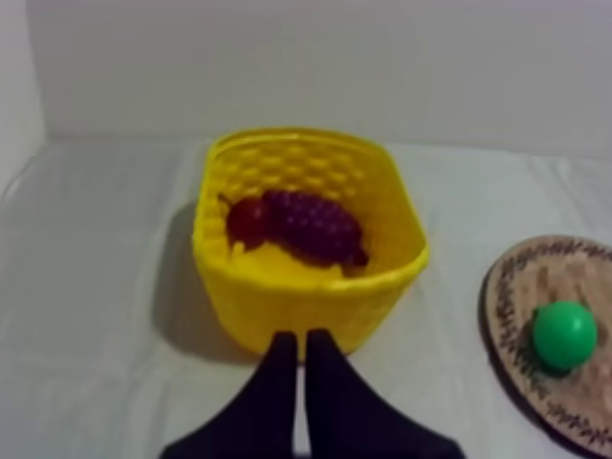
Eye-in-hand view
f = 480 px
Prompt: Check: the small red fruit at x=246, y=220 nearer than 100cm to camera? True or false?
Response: true

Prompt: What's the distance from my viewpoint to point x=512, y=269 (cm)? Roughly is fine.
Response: 52cm

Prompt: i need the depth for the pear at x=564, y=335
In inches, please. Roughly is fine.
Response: 15in

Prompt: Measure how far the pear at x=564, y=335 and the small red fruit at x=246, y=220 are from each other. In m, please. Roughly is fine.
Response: 0.34m

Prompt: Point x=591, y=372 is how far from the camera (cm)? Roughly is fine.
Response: 41cm

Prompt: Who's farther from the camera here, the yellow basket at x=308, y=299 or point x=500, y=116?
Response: point x=500, y=116

